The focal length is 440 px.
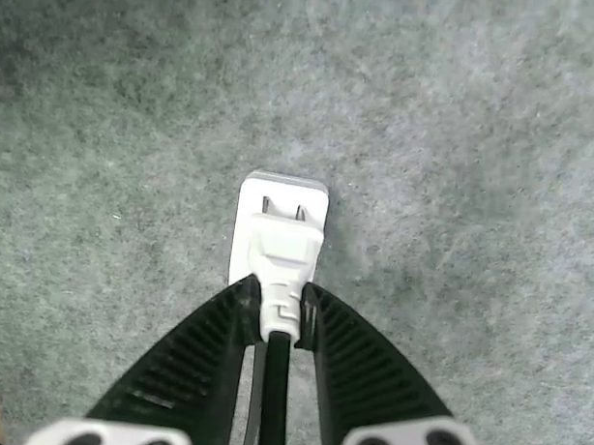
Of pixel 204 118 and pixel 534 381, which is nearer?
pixel 204 118

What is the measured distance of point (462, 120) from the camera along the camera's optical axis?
0.162 metres

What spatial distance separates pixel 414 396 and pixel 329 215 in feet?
0.321

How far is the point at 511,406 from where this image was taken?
0.747 ft

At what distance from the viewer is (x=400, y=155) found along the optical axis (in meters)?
0.167

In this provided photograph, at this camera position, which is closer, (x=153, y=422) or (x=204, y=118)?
(x=153, y=422)

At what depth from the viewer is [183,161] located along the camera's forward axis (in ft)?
0.540

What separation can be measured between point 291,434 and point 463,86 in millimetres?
187

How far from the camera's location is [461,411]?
0.748 feet

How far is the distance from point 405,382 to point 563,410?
0.194m

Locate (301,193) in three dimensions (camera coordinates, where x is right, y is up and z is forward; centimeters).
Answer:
(0.2, 1.0, 15.1)

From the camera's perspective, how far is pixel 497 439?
0.782ft

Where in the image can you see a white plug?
(285, 247)

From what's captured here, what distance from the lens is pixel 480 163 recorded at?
170 mm

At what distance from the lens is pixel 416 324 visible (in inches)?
7.98

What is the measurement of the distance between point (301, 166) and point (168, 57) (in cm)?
6.0

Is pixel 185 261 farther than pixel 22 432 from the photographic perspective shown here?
No

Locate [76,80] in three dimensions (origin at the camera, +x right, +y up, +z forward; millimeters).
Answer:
(-75, 49, 151)
